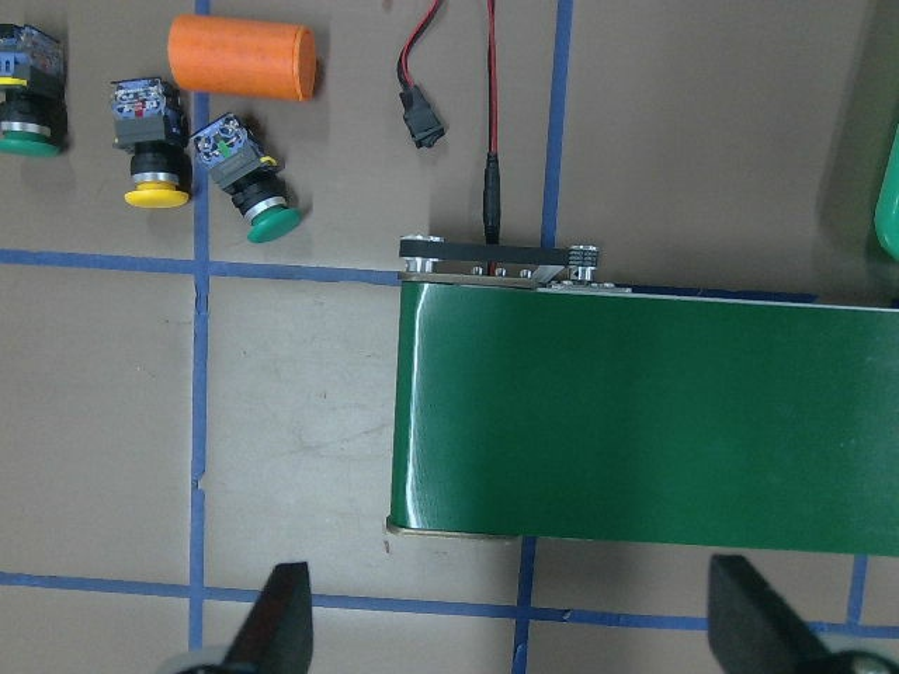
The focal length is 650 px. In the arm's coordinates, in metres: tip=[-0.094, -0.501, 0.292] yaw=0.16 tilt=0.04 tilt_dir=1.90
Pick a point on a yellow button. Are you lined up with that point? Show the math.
Yellow button: pixel (155, 193)
Going straight down, the gripper lands at: (480, 408)
Error right in the image ≈ -0.204 m
Error up in the image ≈ 0.137 m
Image right, in the arm's axes = (cos(yaw), sin(yaw)) = (cos(0.16), sin(0.16)) = (0.987, 0.159)
Image up, in the arm's axes = (-sin(yaw), cos(yaw)) = (-0.159, 0.987)
Move = error right × image right + error up × image up = -0.204 × (0.987, 0.159) + 0.137 × (-0.159, 0.987) = (-0.223, 0.103) m
Goal = tip + move = (-0.094, -0.501) + (-0.223, 0.103) = (-0.317, -0.398) m
Length of the move = √((-0.223)² + 0.103²) = 0.246 m
Lined up (within 0.02 m)? 0.246 ≥ 0.02, so no
